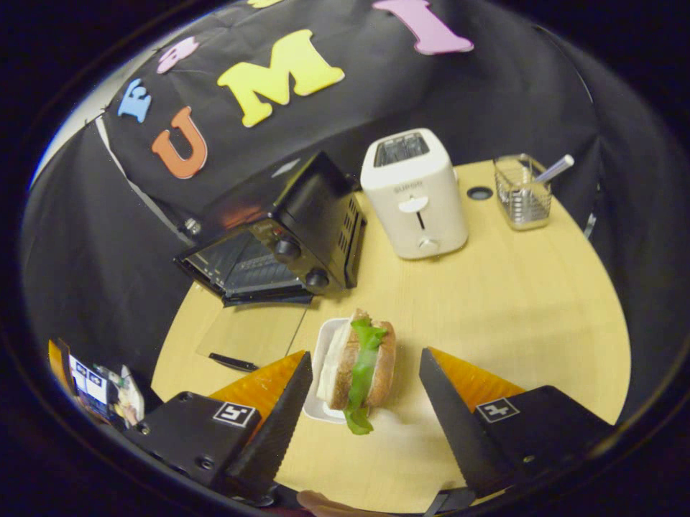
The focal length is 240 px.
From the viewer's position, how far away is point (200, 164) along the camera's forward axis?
0.674 metres

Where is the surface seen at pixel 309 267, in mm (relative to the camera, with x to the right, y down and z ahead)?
(-51, 14, 325)

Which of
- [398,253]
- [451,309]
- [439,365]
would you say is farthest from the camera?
[398,253]

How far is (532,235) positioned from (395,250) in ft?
0.787

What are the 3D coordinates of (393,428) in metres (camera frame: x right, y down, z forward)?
(0.051, 0.213, 0.185)

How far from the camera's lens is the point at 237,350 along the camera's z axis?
38.5 cm

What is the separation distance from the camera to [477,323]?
241mm

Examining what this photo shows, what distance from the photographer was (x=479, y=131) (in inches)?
18.37

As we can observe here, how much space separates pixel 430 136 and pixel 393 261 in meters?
0.251

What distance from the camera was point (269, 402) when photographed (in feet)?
0.256

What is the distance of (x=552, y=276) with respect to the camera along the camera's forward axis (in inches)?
8.80

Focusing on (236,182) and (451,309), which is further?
(236,182)

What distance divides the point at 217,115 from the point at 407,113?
596mm

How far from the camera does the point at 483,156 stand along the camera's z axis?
520 millimetres

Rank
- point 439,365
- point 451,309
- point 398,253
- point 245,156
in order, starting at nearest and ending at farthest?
point 439,365
point 451,309
point 398,253
point 245,156

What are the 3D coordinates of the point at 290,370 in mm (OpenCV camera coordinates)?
(-31, 70, 112)

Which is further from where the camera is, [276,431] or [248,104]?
[248,104]

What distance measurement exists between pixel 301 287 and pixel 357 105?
55.0 centimetres

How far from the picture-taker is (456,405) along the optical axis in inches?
2.82

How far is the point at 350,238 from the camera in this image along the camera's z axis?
412mm

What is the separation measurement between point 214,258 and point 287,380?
0.501 metres

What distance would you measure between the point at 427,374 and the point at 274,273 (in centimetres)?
37.9

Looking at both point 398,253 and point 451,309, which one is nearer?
point 451,309
